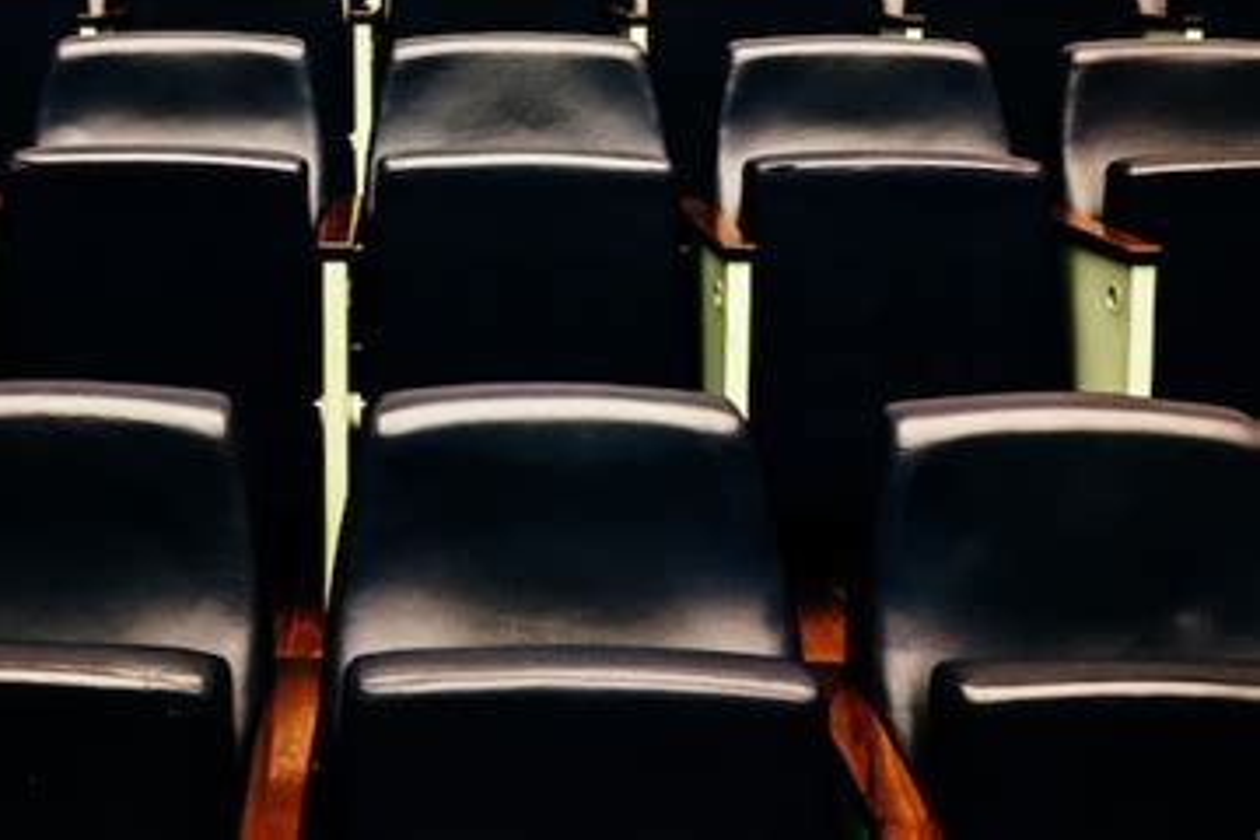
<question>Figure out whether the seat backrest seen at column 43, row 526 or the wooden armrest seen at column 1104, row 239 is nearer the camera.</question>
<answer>seat backrest</answer>
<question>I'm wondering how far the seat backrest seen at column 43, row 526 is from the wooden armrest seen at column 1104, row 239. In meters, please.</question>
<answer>1.58</answer>
